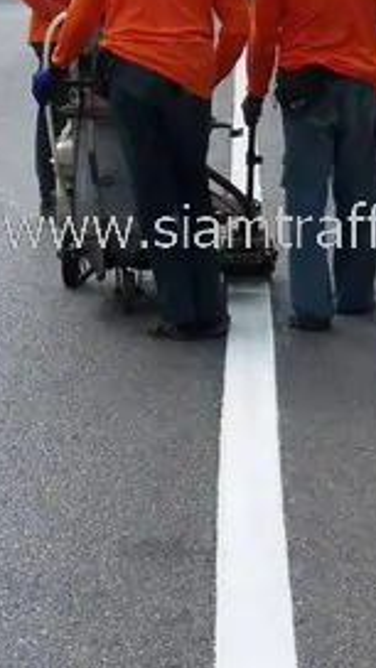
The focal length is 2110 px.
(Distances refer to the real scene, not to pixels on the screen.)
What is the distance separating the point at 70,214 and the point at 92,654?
154 inches

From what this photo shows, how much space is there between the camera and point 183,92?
7.74 m

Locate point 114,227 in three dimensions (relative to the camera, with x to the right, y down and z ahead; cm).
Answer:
(-28, -41, 812)

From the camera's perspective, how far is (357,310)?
8.31 m

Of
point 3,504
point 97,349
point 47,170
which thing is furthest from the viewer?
point 47,170

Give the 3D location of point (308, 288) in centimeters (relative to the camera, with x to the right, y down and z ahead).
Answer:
(45, -17, 790)

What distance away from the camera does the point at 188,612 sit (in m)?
4.86

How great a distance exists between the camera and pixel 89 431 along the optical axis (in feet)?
21.2

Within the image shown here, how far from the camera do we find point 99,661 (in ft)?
15.0

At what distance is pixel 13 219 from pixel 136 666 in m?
6.15

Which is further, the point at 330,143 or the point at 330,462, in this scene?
the point at 330,143

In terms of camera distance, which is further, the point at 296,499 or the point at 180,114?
the point at 180,114

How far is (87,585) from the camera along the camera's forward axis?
5.05m

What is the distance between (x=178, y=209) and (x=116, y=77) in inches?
21.7

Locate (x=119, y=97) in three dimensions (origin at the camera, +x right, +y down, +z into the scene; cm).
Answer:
(-25, -87, 776)

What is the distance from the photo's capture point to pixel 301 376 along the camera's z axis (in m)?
7.22

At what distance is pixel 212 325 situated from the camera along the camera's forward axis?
7.91 metres

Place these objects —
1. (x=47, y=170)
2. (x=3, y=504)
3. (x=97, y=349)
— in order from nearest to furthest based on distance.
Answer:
(x=3, y=504) → (x=97, y=349) → (x=47, y=170)

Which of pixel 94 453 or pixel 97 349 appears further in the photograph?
pixel 97 349

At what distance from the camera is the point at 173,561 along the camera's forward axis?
5.22 meters

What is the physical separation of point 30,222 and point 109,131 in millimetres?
2328

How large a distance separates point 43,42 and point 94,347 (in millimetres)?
2458

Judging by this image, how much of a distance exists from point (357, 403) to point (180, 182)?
1476 mm
